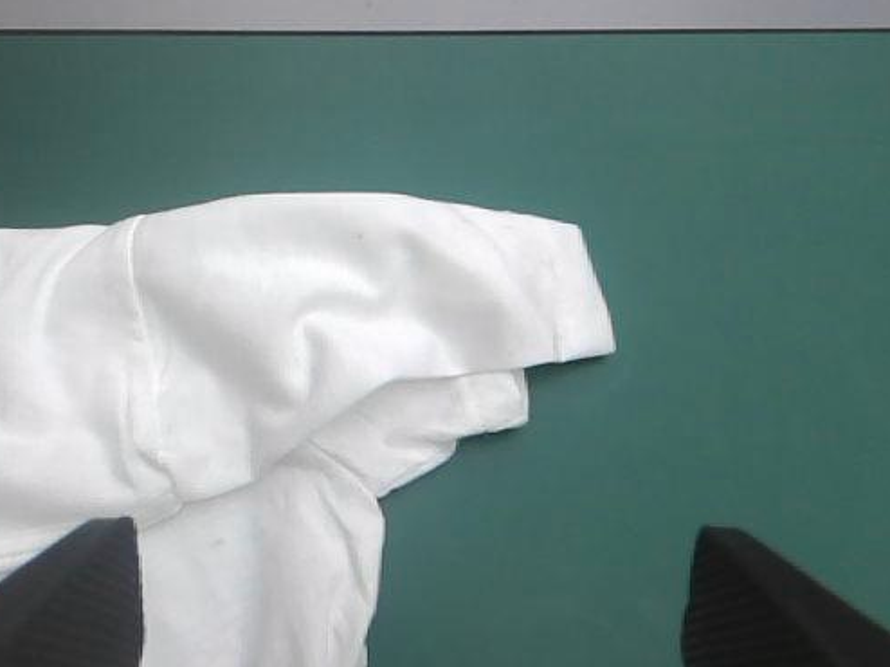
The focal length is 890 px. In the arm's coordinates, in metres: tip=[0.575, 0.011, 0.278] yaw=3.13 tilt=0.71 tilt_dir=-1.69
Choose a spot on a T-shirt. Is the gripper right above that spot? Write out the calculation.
T-shirt: at (224, 374)
Where the gripper would land: (354, 631)
Gap right in the image: about -0.049 m
Gap up in the image: about 0.084 m
Image right, in the arm's axes = (cos(yaw), sin(yaw)) = (cos(3.13), sin(3.13)) = (-1.000, 0.012)
Image up, in the arm's axes = (-sin(yaw), cos(yaw)) = (-0.012, -1.000)
Move = gap right * image right + gap up * image up = -0.049 * (-1.000, 0.012) + 0.084 * (-0.012, -1.000) = (0.048, -0.085) m
New position = tip + move = (0.575, 0.011) + (0.048, -0.085) = (0.623, -0.074) m
Length of the move = sqrt(0.048^2 + (-0.085)^2) = 0.098 m
Lined up (within 0.02 m)? 0.098 >= 0.02, so no
